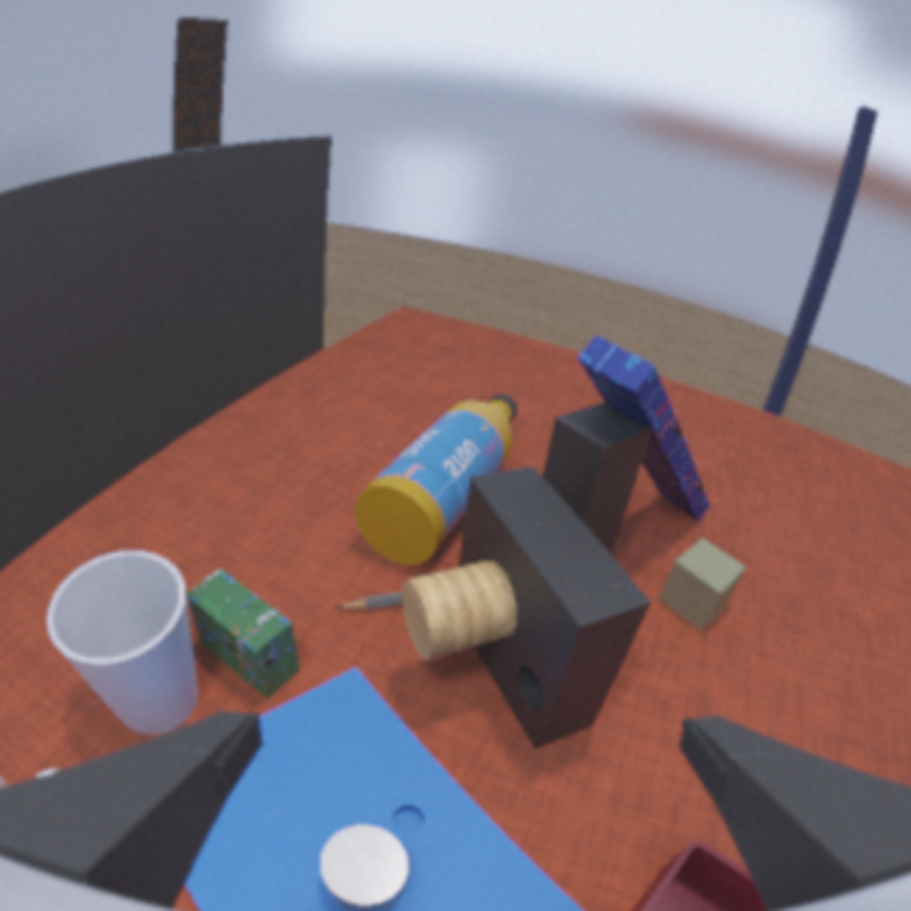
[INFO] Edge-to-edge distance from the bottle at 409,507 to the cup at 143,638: 15.2 centimetres
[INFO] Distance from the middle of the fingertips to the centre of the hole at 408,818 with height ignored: 6.2 centimetres
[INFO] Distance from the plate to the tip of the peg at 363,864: 2.3 centimetres
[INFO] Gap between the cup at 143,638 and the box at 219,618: 1.3 centimetres
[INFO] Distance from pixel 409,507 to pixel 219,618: 14.8 centimetres
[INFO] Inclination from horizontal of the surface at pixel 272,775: 0°
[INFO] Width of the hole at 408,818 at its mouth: 1.6 centimetres
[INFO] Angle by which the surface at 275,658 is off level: 90°
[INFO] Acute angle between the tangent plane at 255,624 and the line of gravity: 89°
